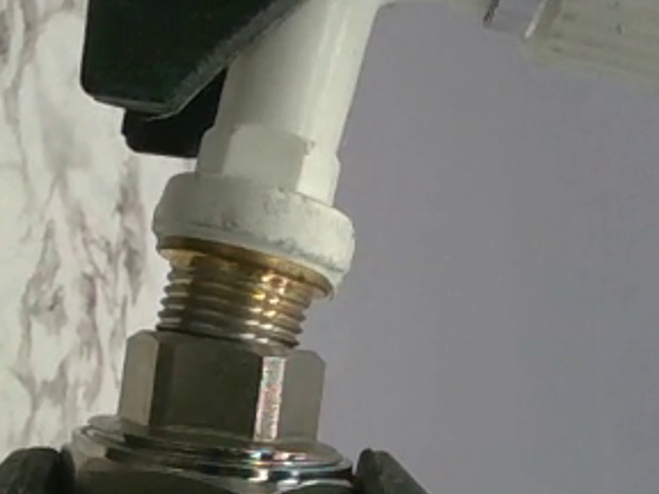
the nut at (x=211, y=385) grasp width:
1.2 cm
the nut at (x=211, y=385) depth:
12.8 cm
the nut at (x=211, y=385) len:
2.7 cm
